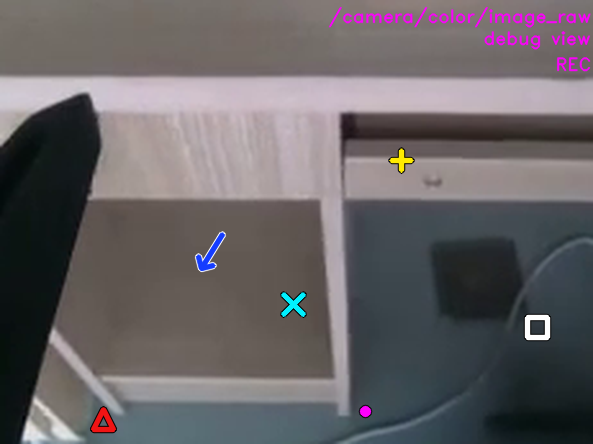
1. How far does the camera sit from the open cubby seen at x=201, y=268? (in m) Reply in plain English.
Its depth is about 0.99m.
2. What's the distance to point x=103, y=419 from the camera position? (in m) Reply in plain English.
1.04m.
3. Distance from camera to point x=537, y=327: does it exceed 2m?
no
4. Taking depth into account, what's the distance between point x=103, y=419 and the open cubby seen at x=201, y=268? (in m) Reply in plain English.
0.22m or so.
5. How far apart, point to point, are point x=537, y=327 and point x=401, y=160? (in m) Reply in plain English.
Around 0.63m, point to point.
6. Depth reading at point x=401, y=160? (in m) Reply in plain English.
0.49m, roughly.
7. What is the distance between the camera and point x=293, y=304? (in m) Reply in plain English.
That's 0.97m.
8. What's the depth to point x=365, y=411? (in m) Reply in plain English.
Maybe 1.02m.
